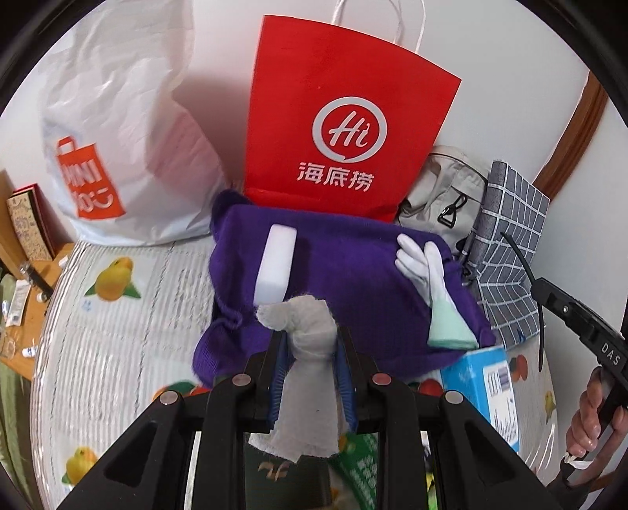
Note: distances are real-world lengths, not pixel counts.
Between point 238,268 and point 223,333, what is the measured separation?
0.283 ft

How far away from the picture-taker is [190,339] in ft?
0.717

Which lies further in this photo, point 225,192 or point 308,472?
point 225,192

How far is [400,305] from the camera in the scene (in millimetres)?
297

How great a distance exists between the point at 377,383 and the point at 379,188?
11.05 inches

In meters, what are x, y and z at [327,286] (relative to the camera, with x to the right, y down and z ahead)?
(0.022, 0.016, 0.291)

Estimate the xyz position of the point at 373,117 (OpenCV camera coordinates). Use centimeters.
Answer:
(7.0, -17.0, 21.7)

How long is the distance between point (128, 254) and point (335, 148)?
290 millimetres

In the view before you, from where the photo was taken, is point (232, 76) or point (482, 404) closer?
point (482, 404)

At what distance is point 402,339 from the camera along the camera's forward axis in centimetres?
26.8

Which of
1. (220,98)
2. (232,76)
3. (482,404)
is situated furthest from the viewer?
(220,98)

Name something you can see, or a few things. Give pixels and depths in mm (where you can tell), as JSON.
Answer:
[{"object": "crinkled glossy white plastic bag", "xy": [117, 117]}, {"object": "smooth red paper bag", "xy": [345, 117], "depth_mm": 219}, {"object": "purple towel", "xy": [353, 274], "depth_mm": 310}, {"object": "smooth white glove", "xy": [424, 263], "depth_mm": 297}, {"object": "smooth white foam block", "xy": [274, 267], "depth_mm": 228}]

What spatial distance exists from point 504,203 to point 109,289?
0.545 meters

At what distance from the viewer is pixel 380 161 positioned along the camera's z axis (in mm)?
266

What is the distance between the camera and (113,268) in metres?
0.231

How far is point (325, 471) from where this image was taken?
0.422 ft

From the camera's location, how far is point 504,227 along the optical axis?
0.282 metres

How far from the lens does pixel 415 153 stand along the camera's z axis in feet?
0.841
